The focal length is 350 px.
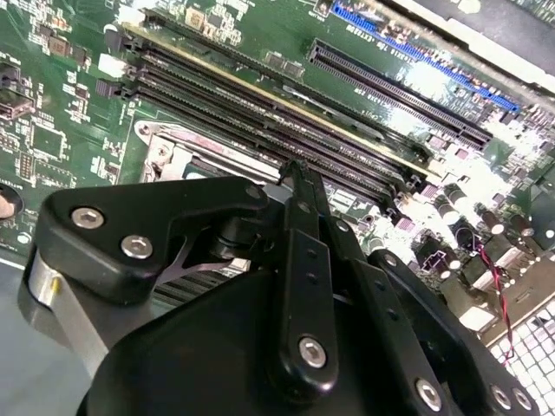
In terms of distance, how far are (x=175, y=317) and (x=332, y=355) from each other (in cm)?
3.1

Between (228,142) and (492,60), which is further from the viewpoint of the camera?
(228,142)

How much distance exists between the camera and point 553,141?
6.41 inches

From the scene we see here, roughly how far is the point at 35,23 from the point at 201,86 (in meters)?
0.076

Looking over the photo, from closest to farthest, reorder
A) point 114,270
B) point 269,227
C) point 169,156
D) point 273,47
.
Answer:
point 114,270
point 269,227
point 273,47
point 169,156

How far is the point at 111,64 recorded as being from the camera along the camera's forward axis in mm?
139

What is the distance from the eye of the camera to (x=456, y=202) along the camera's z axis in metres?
0.174

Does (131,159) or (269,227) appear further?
(131,159)

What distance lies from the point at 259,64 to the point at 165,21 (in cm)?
4.2

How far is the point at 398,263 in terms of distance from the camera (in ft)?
0.402

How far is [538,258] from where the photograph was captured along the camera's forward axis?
177mm

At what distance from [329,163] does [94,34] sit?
0.399 feet

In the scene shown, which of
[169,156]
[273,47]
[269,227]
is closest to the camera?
[269,227]

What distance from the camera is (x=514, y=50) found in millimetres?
81

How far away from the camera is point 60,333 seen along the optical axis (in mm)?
81

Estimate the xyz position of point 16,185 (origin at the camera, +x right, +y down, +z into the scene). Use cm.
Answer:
(-14.8, -1.1, 19.3)

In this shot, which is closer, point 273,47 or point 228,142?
point 273,47

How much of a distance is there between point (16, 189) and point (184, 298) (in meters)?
0.118

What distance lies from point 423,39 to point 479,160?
0.369 feet

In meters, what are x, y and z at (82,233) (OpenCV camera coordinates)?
(-0.039, 0.006, 0.070)

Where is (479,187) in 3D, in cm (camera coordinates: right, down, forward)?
(10.5, -0.9, 17.7)

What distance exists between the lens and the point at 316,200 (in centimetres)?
13.6

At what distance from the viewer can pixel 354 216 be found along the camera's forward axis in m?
0.190
